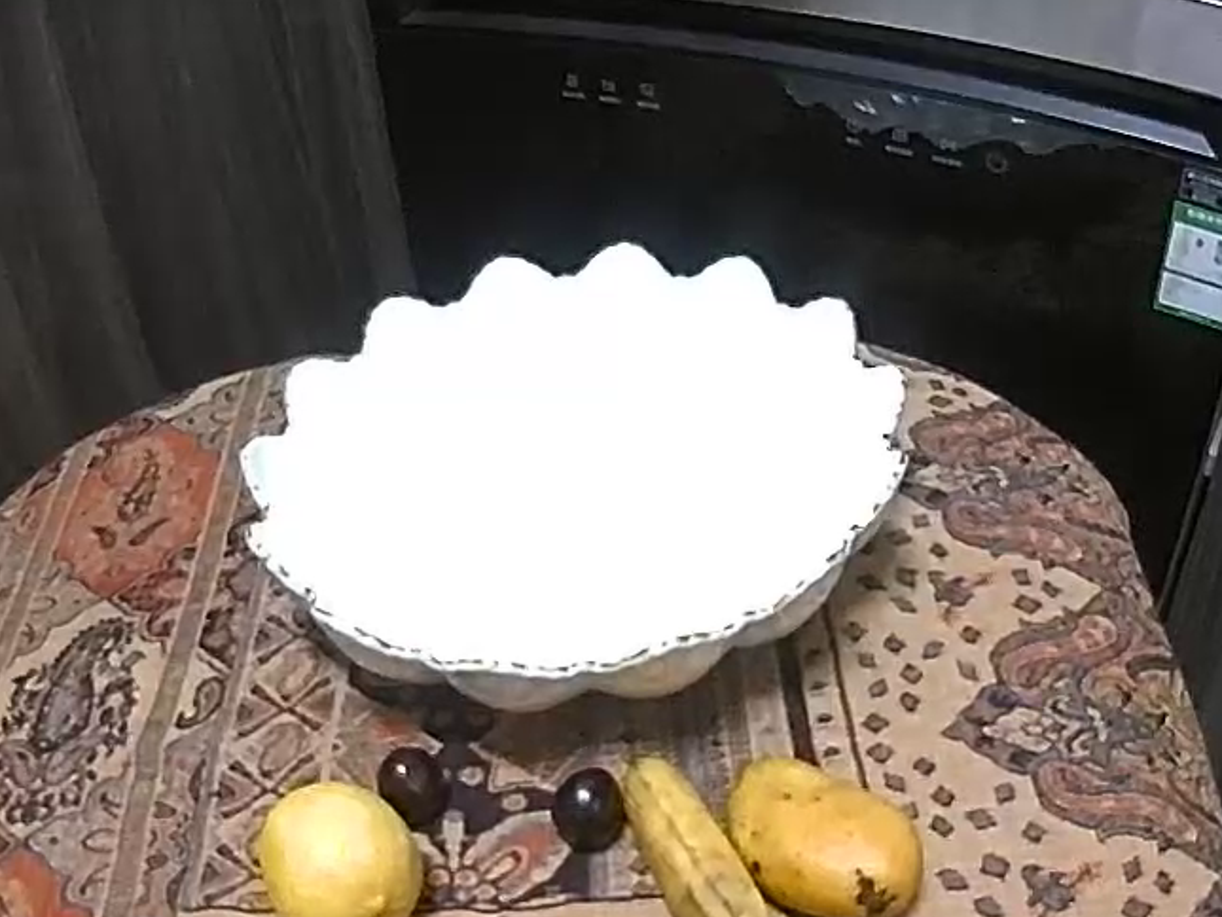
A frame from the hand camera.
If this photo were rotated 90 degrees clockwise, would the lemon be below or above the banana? above
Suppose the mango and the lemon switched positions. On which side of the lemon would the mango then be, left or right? left
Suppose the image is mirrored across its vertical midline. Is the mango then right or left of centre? left
